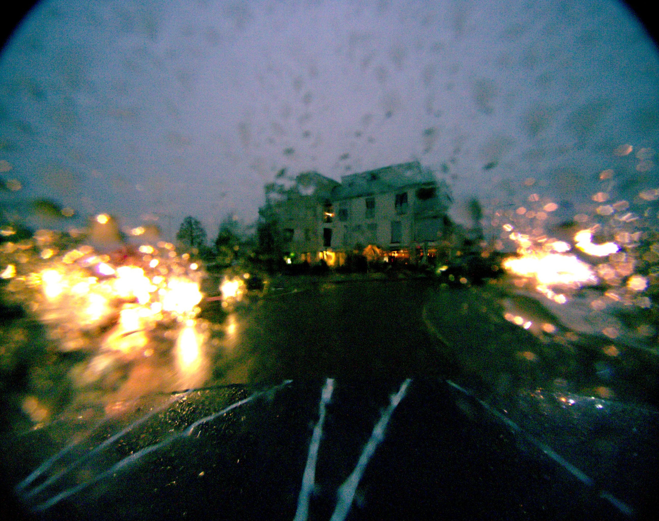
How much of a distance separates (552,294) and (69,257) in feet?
254

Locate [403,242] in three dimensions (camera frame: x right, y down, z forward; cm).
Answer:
(805, -235, 2579)

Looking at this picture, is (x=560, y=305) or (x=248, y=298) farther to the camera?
(x=248, y=298)

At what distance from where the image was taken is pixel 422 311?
7201 millimetres

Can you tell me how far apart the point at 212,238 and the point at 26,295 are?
27.6 m

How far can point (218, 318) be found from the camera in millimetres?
7100

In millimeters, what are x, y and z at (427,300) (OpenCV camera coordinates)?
(3703, 1441, 8856)

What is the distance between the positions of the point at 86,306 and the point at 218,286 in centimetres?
740

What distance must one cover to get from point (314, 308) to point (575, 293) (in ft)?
24.9

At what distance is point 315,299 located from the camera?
956 cm

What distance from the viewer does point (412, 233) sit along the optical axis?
82.3 ft

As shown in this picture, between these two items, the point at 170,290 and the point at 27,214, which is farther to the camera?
the point at 27,214

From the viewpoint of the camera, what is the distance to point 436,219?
23.7 meters

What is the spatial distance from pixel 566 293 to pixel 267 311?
8.92 m

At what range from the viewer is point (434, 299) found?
361 inches

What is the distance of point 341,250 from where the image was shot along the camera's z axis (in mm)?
30281

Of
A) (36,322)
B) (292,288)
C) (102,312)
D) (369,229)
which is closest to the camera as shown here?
(36,322)

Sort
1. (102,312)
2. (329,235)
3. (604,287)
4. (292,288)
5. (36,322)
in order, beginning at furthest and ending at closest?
1. (329,235)
2. (292,288)
3. (102,312)
4. (604,287)
5. (36,322)

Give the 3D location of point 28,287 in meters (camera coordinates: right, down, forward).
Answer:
(-7.39, 0.59, 5.65)

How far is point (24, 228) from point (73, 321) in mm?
14887

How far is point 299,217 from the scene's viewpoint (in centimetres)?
3353

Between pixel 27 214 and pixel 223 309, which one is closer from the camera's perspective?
pixel 223 309

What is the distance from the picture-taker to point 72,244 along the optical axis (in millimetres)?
51956
